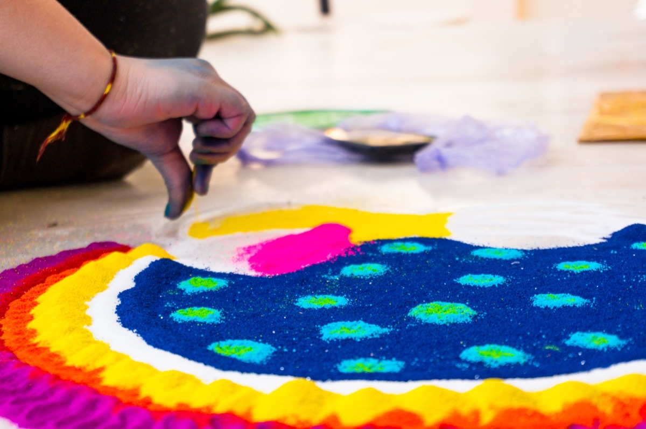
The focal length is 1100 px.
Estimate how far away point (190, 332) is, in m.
0.656
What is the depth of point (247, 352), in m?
0.634
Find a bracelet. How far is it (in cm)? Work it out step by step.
Location: (71, 118)
Endpoints: (36, 161), (116, 56)
Size in pixels = √((116 − 36)² + (161 − 56)²) = 132 px
Physical size ≈ 9.5 cm
Depth = focal length × physical size / size in pixels = 1100 × 9.5 / 132 = 79.2 cm
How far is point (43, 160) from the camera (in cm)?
96.0
